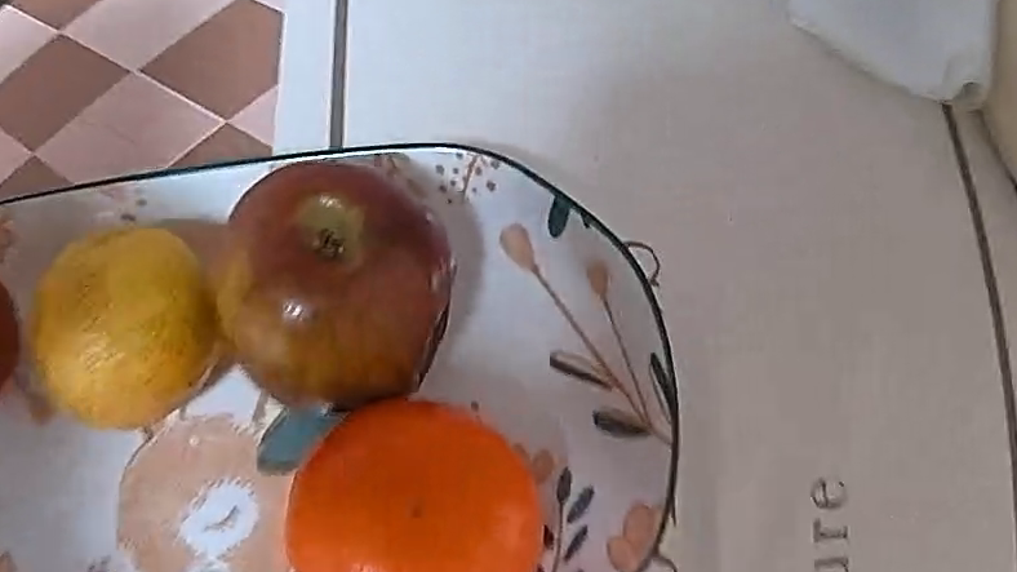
- When the lemon is pulled away from the apple, which side of the lemon goes first, left or right?
- left
- Which side of the photo is the apple on, left or right?
- left
- If this photo were rotated 180 degrees, which would then sit nearer the bottom edge, the apple or the bright orange at pixel (416, 526)?
- the apple
- If this photo were rotated 90 degrees clockwise, would the lemon end up above or below the bright orange at pixel (416, 526)?
- above
